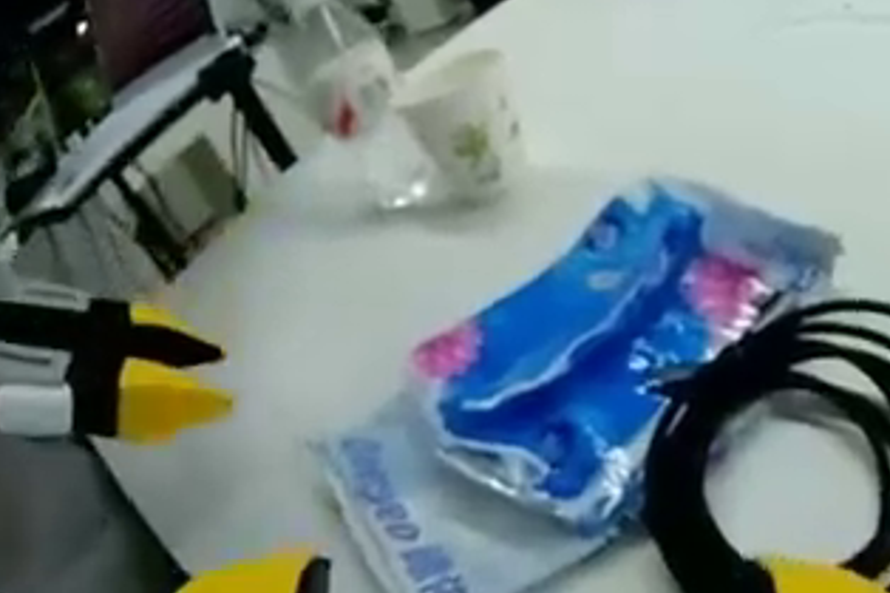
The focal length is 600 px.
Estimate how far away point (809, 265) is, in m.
0.215
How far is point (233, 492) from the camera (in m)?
0.267
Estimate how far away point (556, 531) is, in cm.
18.8
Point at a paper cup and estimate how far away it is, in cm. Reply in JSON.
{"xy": [457, 112], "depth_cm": 34.0}
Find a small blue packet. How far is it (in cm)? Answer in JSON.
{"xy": [539, 395], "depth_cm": 20.4}
